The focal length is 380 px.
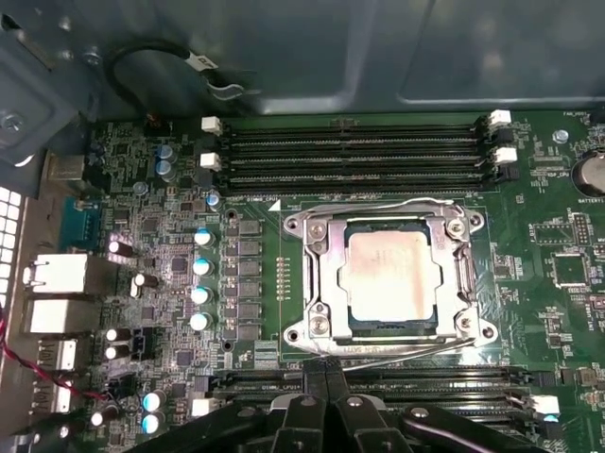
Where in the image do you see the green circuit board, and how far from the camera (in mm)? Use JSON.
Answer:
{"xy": [548, 217], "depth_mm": 193}

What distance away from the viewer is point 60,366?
0.167m

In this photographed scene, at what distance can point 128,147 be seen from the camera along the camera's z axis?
207mm

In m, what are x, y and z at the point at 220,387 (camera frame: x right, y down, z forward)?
(-0.036, 0.071, 0.168)

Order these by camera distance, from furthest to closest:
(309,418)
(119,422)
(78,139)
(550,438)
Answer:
(78,139)
(119,422)
(550,438)
(309,418)

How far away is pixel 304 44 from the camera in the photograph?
0.160 m

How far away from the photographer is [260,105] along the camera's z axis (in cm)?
20.5

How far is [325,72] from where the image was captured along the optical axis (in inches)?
7.04

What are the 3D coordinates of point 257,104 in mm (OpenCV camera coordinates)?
(-23, -69, 204)

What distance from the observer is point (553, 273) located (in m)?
0.186

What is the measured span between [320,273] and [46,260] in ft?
0.404

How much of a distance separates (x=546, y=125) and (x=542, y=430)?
154 mm

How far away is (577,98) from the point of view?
0.199 metres

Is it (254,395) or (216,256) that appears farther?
(216,256)

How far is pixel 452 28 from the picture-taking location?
0.492 ft

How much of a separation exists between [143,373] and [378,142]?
6.54 inches

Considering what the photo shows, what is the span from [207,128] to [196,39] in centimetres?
4.4

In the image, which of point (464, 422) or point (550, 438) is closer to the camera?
point (464, 422)
